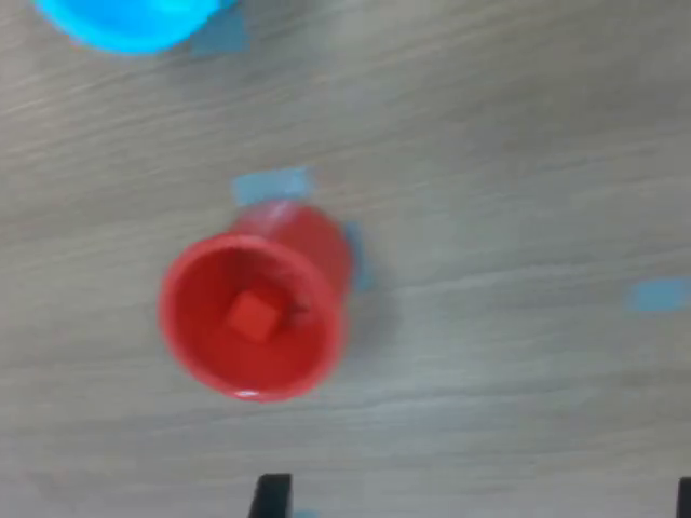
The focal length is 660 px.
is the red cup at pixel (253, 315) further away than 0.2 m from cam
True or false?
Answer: true
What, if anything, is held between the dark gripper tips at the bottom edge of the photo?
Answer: Nothing is visible between the gripper tips.
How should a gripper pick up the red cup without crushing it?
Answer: Grip its sides gently
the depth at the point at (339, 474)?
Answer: 0.459 m
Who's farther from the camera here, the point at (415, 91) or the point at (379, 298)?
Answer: the point at (379, 298)
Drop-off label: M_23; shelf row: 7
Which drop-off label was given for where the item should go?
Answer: The drop-off label is M_23.
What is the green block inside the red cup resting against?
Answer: The block inside the red cup is red, not green.
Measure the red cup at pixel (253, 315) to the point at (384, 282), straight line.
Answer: 0.079 m
